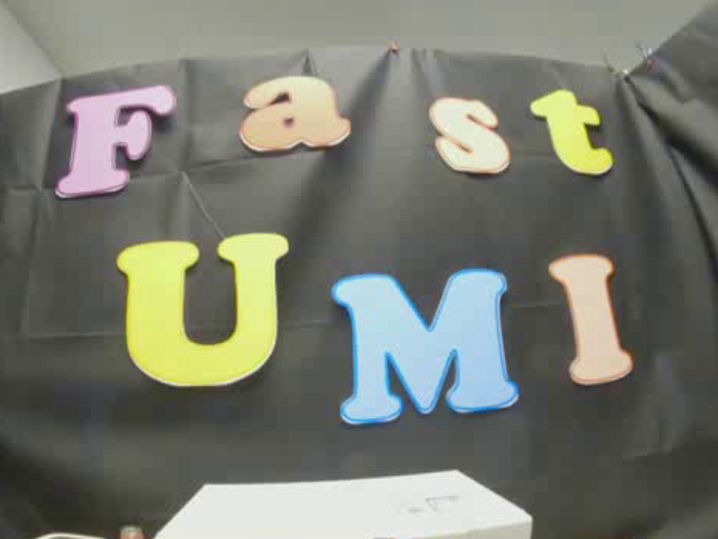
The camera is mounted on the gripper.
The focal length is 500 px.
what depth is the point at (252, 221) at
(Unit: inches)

39.9 inches.

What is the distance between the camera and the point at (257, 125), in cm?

111.9 centimetres.

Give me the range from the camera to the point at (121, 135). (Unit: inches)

42.6 inches.

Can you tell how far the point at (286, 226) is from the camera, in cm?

101.6 centimetres.

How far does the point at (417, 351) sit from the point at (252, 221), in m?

0.452 metres.

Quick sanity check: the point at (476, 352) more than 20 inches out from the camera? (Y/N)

Y.

